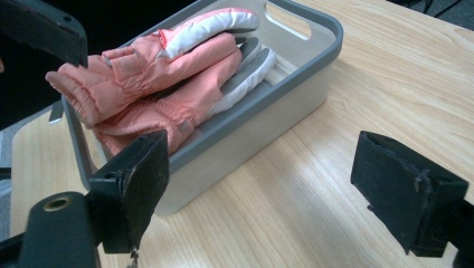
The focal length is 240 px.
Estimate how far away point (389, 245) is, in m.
0.196
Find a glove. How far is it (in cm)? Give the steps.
Pixel: (135, 69)
Edges: (146, 37), (170, 85)
Size in pixels = √((170 − 146)² + (85 − 37)²) = 54 px
Physical size ≈ 5.0 cm
Distance from the camera = focal length × physical size ÷ size in pixels = 240 × 5.0 ÷ 54 = 22.2 cm
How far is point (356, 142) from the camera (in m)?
0.252
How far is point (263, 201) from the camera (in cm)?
24.1
